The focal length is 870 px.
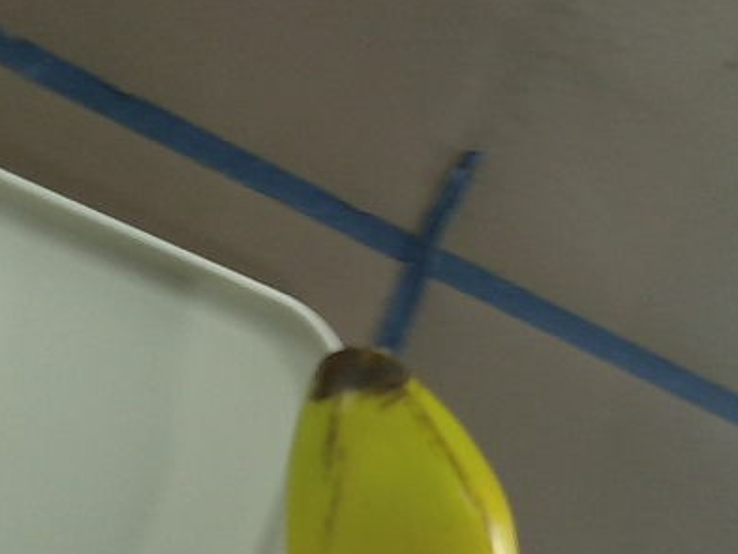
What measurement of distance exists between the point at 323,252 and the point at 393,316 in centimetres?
3.0

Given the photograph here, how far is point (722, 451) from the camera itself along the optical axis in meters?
0.309

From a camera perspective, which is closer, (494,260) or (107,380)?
(107,380)

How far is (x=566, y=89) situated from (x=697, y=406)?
0.119m

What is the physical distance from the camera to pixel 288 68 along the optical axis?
26.8 cm

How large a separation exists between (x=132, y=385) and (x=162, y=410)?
11 millimetres

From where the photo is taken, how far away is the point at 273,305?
0.258 m

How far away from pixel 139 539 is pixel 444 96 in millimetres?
165

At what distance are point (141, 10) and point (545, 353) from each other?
16.6cm

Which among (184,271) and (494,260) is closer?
(184,271)

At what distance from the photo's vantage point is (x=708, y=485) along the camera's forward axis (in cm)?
30.7

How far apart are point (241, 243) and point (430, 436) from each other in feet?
0.498

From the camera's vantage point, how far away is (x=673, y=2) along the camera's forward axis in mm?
304

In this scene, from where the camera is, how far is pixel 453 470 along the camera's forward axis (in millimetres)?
122

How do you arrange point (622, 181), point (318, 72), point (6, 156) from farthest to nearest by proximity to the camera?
point (622, 181) > point (318, 72) > point (6, 156)

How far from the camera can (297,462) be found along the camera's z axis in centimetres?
13.4

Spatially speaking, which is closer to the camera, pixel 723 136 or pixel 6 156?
pixel 6 156

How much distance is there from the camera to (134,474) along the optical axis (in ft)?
0.831

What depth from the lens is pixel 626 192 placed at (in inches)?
11.77

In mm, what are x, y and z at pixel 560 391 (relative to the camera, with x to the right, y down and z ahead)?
(64, 38, 292)

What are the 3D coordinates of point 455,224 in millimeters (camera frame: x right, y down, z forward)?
(28, -17, 283)

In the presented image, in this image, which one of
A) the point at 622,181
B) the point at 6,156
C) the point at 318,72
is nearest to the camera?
the point at 6,156

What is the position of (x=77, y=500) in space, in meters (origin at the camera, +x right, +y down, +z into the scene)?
(-0.084, 0.064, 0.249)
